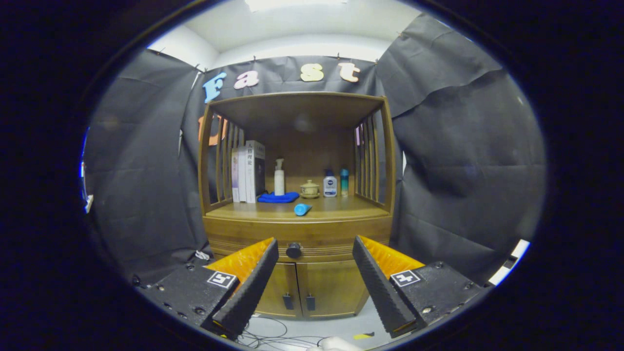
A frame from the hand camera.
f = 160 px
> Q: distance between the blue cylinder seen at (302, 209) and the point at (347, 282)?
The segment joining the blue cylinder seen at (302, 209) and the point at (347, 282) has a length of 31.0 cm.
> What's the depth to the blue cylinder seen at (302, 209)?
The depth at the blue cylinder seen at (302, 209) is 40.0 cm.
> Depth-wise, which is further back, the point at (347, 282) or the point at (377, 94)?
Of the pair the point at (347, 282) and the point at (377, 94), the one farther out is the point at (377, 94).
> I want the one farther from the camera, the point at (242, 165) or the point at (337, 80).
When the point at (242, 165) and the point at (337, 80) are compared by camera distance, the farther is the point at (337, 80).
